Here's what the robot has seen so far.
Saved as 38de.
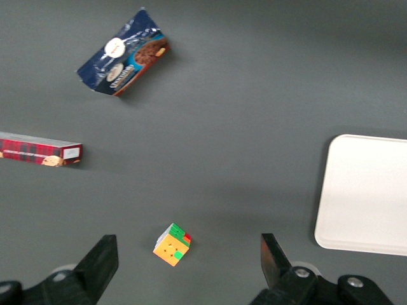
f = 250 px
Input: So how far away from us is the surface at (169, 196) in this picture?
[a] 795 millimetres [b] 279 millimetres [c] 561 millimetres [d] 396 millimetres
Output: c
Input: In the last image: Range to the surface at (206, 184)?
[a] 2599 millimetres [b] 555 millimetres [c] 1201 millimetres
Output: b
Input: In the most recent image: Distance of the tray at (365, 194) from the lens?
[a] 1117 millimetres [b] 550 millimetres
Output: b
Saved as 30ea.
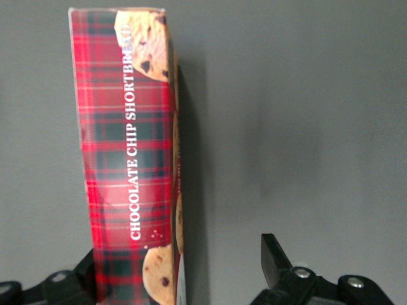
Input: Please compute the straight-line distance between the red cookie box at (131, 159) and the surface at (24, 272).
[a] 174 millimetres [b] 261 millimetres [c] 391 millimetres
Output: a
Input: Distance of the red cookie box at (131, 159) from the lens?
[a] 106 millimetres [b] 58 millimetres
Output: a
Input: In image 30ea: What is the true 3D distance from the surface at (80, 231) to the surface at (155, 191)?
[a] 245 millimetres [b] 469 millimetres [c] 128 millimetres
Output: c
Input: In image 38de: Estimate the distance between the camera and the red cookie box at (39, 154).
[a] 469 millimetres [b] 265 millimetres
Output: a
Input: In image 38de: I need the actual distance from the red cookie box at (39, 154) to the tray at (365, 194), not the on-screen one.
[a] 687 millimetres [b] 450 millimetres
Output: a
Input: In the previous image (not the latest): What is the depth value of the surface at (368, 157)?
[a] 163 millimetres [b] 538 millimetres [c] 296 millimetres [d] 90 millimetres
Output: b
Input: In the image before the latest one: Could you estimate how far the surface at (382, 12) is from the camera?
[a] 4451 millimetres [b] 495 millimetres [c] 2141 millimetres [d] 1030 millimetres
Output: b
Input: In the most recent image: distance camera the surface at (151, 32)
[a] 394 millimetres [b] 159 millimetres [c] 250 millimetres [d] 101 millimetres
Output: d
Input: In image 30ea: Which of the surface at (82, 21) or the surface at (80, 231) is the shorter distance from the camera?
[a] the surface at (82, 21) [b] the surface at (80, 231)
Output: a
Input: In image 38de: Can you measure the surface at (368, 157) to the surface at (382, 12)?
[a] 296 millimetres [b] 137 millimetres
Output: a
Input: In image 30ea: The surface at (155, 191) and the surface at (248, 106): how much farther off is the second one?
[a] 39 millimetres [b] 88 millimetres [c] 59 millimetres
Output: b
